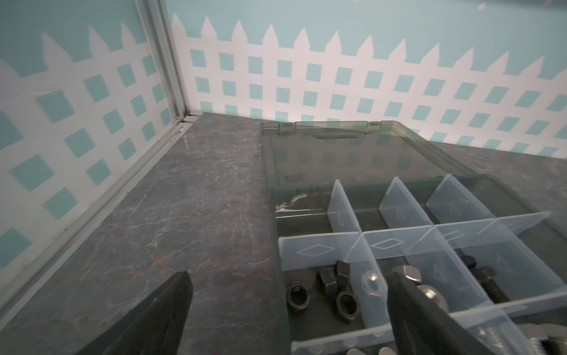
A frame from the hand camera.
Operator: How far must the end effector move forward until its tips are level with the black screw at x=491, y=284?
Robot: 60 millimetres
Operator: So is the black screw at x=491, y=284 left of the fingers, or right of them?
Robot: right
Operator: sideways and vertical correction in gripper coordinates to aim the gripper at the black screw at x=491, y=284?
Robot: 198 millimetres right, then 88 millimetres down
